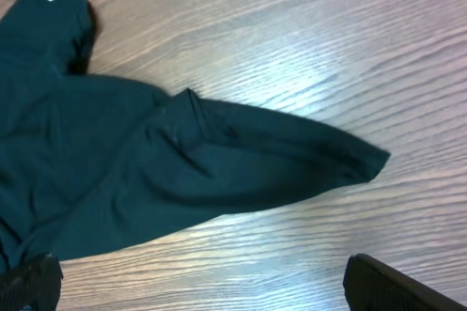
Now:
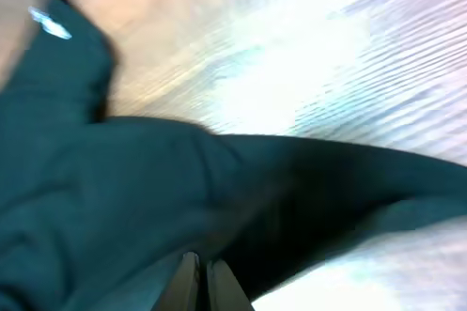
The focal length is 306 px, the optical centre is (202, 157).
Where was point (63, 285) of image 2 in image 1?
[25, 220]
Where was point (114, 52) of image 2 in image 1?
[96, 20]
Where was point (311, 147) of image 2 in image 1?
[247, 111]
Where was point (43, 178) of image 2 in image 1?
[18, 123]
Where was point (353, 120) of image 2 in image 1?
[282, 93]
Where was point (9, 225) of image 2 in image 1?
out of view
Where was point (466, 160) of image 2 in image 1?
[359, 131]
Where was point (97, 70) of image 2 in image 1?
[78, 31]
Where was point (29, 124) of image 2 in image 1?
[11, 73]
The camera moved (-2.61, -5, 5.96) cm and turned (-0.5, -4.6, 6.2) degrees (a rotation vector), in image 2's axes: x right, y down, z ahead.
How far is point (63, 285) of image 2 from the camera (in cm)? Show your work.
Match in image 1: (25, 220)
Lens distortion: small
With the camera's turn undone = (25, 220) rotated by (0.5, 4.6, -6.2) degrees = (64, 231)
Shift in y = 231 - 285 = -54 px
Pixels from centre = 231 - 157 = 74 px
Depth = (focal length * move down - pixels from centre * move ahead) / shift = (306 * (-5) - 74 * 5.96) / (-54) = (-1530 - 441.04) / (-54) = -1971.04 / (-54) = 36.5 cm
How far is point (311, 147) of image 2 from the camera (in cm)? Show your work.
Match in image 1: (247, 111)
Lens distortion: small
With the camera's turn undone = (247, 111) rotated by (0.5, 4.6, -6.2) degrees = (267, 102)
Shift in y = 102 - 147 = -45 px
Pixels from centre = 102 - 157 = -55 px
Depth = (focal length * move down - pixels from centre * move ahead) / shift = (306 * (-5) - (-55) * 5.96) / (-45) = (-1530 - (-327.8)) / (-45) = -1202.2 / (-45) = 26.7 cm
